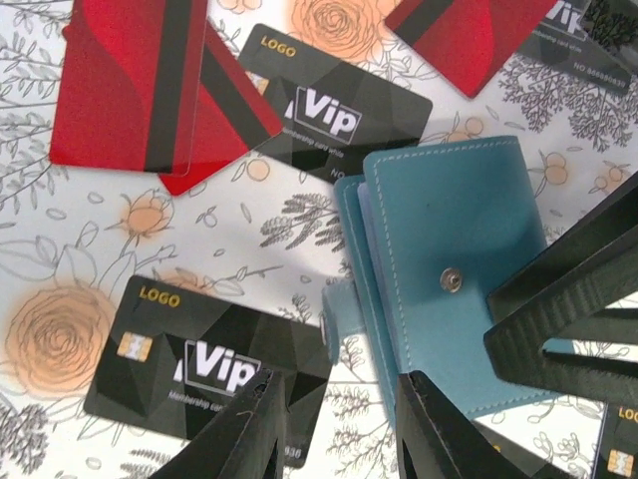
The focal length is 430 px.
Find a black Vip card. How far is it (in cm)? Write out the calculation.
Pixel: (352, 115)
Edge pixels: (297, 168), (345, 61)
Size in the image = √((345 − 297)² + (168 − 61)²) = 117 px
Physical size ≈ 5.3 cm
Distance from the camera = focal length × physical size ÷ size in the image = 430 × 5.3 ÷ 117 = 19.5 cm
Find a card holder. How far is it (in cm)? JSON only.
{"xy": [452, 219], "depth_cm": 16.4}
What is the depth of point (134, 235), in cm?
16.9
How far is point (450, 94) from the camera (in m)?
0.194
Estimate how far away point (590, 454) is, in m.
0.180
